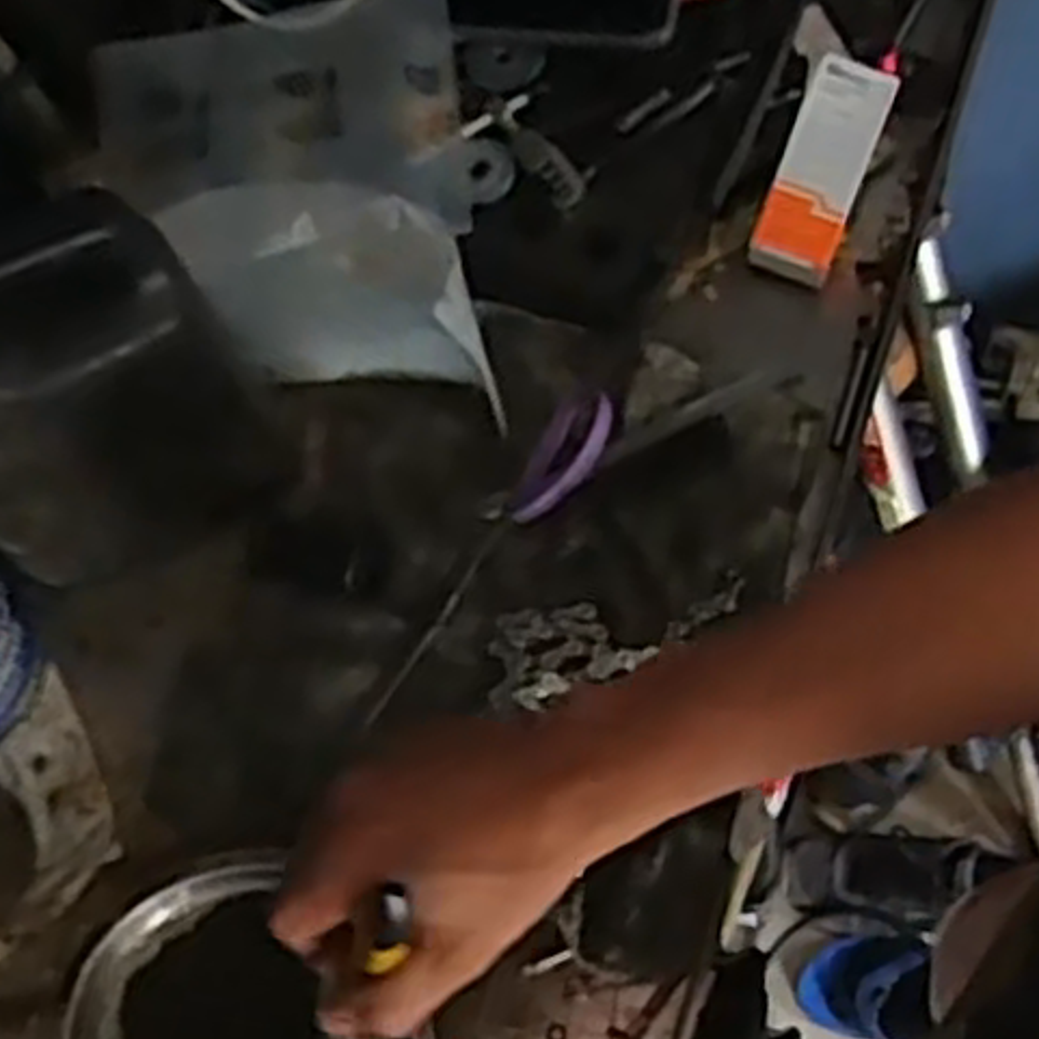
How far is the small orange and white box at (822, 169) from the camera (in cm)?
71.6
